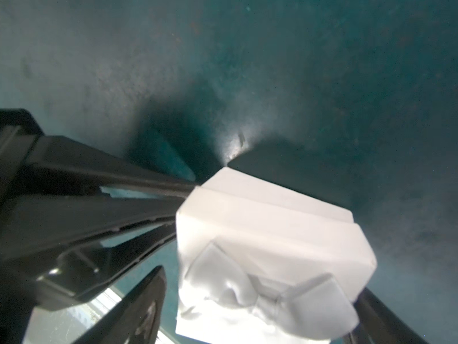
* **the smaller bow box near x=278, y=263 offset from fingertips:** 1.2 cm right, 2.7 cm up, 1.4 cm back
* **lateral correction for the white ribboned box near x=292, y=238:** Right
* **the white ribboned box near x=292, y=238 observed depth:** 7.2 cm
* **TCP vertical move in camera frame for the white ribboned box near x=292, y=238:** Up
